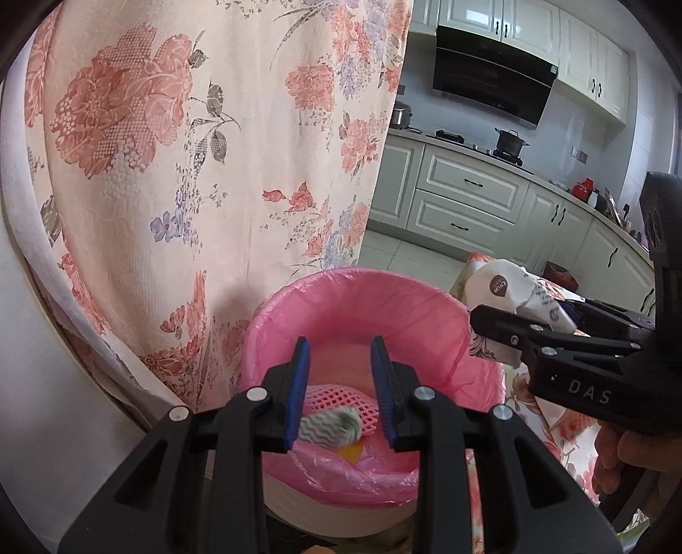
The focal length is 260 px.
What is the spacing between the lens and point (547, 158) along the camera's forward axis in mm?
1462

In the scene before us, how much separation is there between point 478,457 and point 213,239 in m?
0.258

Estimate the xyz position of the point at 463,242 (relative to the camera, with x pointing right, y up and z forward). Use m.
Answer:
(0.868, 0.269, 1.683)

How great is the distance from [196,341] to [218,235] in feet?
0.348

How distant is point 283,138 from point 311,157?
2.21 inches

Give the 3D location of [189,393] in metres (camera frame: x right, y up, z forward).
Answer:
(-0.133, -0.100, 0.190)

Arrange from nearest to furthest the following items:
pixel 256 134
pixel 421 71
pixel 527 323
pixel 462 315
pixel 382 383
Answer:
1. pixel 382 383
2. pixel 527 323
3. pixel 256 134
4. pixel 462 315
5. pixel 421 71

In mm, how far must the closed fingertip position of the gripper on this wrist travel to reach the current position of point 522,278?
122

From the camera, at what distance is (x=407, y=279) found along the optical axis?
305 mm

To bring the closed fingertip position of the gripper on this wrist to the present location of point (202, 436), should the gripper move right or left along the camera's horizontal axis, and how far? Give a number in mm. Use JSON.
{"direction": "left", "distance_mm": 41}

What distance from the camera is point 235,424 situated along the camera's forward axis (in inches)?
2.44

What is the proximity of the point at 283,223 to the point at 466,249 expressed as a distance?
1678 millimetres

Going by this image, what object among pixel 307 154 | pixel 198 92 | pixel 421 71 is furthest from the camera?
pixel 421 71

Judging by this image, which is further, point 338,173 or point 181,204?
point 338,173

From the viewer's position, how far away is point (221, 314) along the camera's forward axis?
0.279 meters

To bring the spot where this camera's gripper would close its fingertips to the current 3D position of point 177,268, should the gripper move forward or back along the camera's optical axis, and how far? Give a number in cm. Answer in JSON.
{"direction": "forward", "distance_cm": 3.0}

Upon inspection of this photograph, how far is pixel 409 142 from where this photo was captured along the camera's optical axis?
58.89 inches

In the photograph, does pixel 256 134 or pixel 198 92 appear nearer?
pixel 198 92

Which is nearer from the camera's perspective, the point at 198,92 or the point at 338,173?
the point at 198,92

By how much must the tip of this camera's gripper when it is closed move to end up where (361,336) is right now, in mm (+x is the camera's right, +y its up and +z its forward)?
(31, -42, 229)

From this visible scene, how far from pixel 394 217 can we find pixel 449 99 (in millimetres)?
1130

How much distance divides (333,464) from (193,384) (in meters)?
0.143

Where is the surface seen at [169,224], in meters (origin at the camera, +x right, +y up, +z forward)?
(-0.109, 0.036, 0.141)

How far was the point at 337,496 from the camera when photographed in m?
0.119

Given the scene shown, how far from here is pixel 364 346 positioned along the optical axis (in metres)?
0.369

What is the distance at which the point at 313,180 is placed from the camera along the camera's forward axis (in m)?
0.342

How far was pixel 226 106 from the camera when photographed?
181mm
